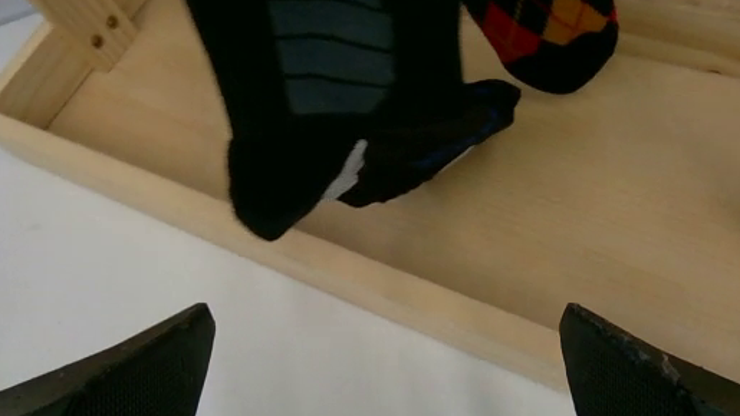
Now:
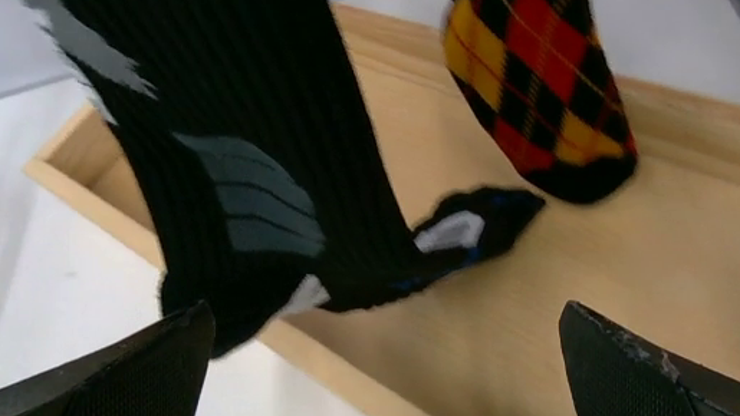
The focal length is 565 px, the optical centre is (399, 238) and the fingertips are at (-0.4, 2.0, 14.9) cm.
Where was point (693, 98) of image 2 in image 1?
out of view
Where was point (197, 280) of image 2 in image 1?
[261, 144]
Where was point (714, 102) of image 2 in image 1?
out of view
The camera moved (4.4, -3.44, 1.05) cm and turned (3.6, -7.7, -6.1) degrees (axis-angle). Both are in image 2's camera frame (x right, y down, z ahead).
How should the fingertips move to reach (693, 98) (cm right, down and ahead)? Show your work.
Match in image 1: out of view, so can't triangulate
Estimated depth ≈ 30.3 cm
Right of the camera ≈ 16.0 cm
Down from the camera ≈ -7.6 cm
From the fingertips = (right, down, depth) - fingertips = (16.0, -7.6, 30.3) - (-0.4, 2.0, 14.9) = (16.4, -9.6, 15.4) cm
Between the fingers? no
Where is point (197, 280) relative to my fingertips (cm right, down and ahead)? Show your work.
Match in image 1: (261, 144)
Lens distortion: small
Corrected for the turn = (261, 144) rotated by (-3.6, 7.7, 6.1) degrees = (349, 172)
Parallax in x = 349 - 197 = 152 px
Pixels from centre = 349 - 399 = -50 px
Depth = (focal length * move right - pixels from centre * move ahead) / parallax = (565 * 4.4 - (-50) * 1.05) / 152 = (2486 - (-52.5)) / 152 = 2538.5 / 152 = 16.7 cm
Right of the camera = (x - centre x) * depth / focal length = (197 - 399) * 16.7 / 565 = -6.0 cm
Down from the camera = (y - centre y) * depth / focal length = (280 - 238) * 16.7 / 565 = 1.2 cm
From the fingertips = (right, down, depth) - fingertips = (-6.0, 1.2, 16.7) - (-0.4, 2.0, 14.9) = (-5.6, -0.8, 1.8) cm
Between the fingers? no
